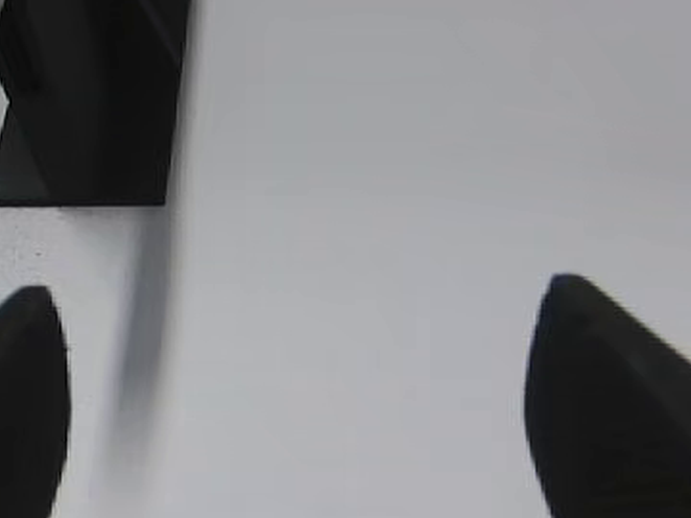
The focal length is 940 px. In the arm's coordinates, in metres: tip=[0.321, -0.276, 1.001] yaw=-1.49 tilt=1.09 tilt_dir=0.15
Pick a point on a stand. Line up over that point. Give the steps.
Stand: pixel (87, 23)
Where the gripper would land: below the image
Error right in the image ≈ -0.103 m
Error up in the image ≈ 0.229 m
Image right, in the arm's axes = (cos(yaw), sin(yaw)) = (cos(-1.49), sin(-1.49)) = (0.081, -0.997)
Image up, in the arm's axes = (-sin(yaw), cos(yaw)) = (0.997, 0.081)
Move = error right × image right + error up × image up = -0.103 × (0.081, -0.997) + 0.229 × (0.997, 0.081) = (0.220, 0.121) m
Target = tip + move = (0.321, -0.276) + (0.220, 0.121) = (0.541, -0.155) m
Length of the move = √(0.220² + 0.121²) = 0.251 m
Lined up to begin with (within 0.02 m)? 0.251 ≥ 0.02, so no
